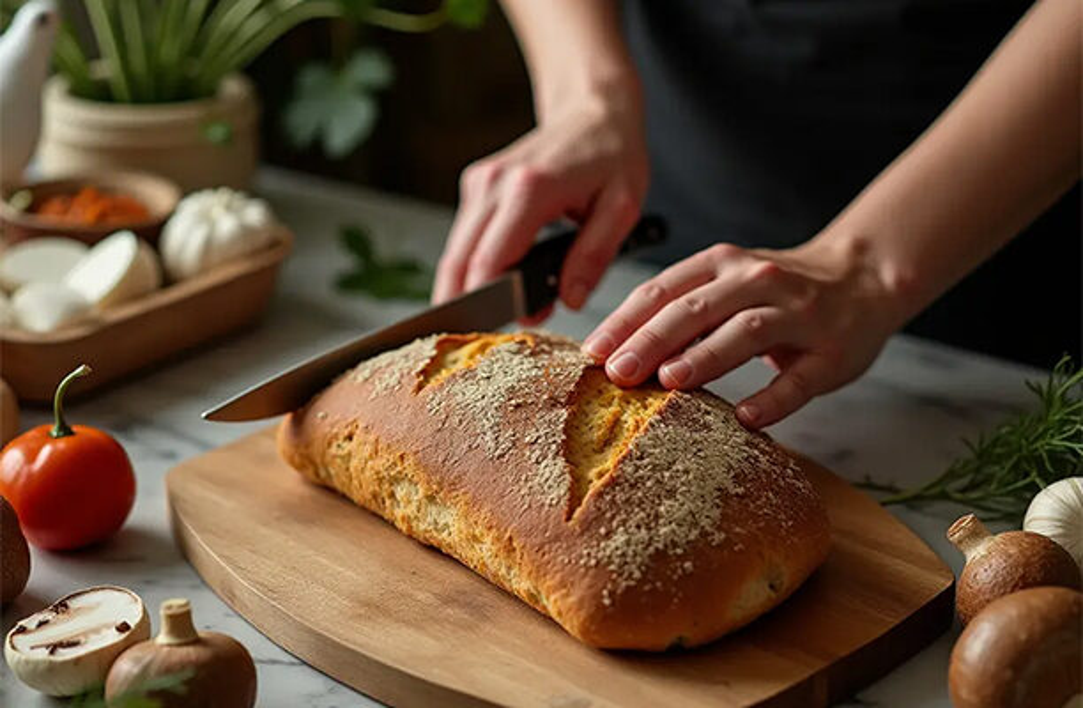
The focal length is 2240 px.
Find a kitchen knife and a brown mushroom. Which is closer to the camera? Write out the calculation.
Kitchen knife: pixel (437, 319), depth: about 124.8 cm
Brown mushroom: pixel (1006, 565), depth: about 103.8 cm
Comparison: 103.8 < 124.8
Closer: brown mushroom
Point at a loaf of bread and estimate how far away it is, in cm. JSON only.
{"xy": [570, 487], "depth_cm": 106.8}
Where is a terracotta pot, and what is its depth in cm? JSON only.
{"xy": [154, 137], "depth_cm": 154.7}
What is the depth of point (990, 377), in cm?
134.9
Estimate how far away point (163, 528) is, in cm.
118.7
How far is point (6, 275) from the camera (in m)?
1.354
